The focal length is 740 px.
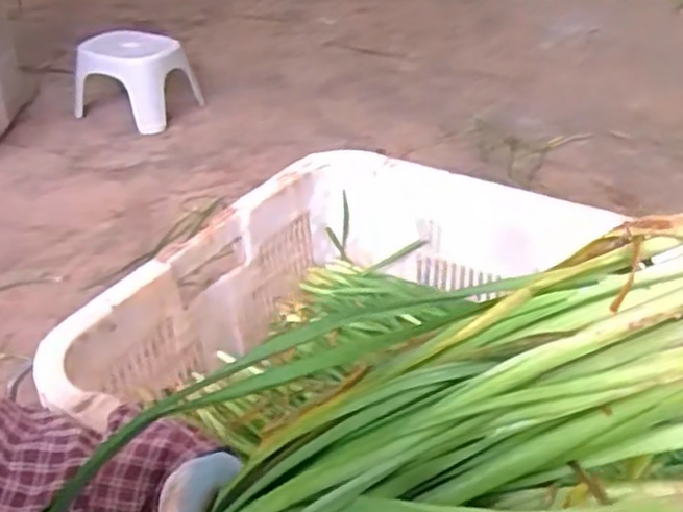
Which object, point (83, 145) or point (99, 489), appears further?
point (83, 145)

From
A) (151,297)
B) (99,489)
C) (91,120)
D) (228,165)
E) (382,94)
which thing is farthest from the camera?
(382,94)

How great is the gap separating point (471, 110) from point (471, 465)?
1.729 m

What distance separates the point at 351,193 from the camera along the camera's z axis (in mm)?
879

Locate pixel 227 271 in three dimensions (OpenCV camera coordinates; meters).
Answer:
(-0.121, 0.017, 0.794)

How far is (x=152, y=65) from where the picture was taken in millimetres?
1729

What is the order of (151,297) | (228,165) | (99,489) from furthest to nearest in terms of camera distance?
(228,165) → (151,297) → (99,489)

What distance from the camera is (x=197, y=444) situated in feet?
1.284

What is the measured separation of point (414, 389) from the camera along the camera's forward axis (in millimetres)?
250

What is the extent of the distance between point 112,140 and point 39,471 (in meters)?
1.469

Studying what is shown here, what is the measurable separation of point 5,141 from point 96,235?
18.75 inches

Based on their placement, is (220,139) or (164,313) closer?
(164,313)

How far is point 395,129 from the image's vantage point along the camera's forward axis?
1.851m

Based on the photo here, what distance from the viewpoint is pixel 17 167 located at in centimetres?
162.4

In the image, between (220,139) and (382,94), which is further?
(382,94)

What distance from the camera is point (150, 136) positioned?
1.761m

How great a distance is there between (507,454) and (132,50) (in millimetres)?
1791

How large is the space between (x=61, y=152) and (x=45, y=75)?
1.696ft

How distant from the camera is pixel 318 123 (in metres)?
1.877

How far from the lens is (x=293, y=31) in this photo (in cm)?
239.7

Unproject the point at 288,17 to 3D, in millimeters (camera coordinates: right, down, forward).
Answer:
(-181, -811, 2515)

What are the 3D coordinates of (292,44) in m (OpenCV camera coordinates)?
(-0.153, -0.660, 2.308)

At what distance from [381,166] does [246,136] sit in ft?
3.110
